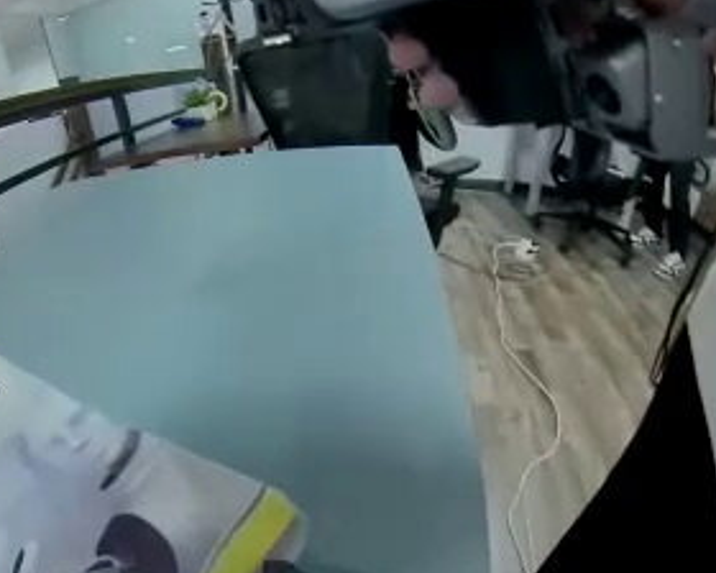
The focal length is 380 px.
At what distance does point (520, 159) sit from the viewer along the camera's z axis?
12.298 ft

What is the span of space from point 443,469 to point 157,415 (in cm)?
14.5

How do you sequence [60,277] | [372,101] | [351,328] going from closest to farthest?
[351,328]
[60,277]
[372,101]

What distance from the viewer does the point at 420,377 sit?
0.713 feet

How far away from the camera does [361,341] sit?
24.1cm

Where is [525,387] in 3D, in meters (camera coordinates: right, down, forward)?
(0.678, 0.367, 1.555)

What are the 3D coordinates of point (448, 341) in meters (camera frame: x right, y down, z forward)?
(0.056, 0.032, 0.249)

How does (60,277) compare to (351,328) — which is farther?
(60,277)

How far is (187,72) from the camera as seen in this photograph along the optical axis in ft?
7.059

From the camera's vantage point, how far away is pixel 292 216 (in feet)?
1.436

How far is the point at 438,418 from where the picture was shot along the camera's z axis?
191 millimetres

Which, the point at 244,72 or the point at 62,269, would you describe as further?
the point at 244,72

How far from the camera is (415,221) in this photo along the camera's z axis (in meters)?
0.430

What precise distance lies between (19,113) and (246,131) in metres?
0.729

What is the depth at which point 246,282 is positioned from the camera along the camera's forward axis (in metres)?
0.304

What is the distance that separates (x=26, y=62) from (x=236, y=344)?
5273mm

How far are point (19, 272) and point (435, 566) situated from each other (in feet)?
1.600

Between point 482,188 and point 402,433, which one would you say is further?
point 482,188

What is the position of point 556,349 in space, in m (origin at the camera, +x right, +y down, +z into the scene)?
(0.908, 0.245, 1.797)

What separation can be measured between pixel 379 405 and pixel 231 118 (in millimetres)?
1796

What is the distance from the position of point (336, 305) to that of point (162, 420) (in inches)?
5.71

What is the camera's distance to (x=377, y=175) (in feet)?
1.943

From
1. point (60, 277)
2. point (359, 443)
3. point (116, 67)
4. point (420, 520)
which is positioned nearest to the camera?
point (420, 520)
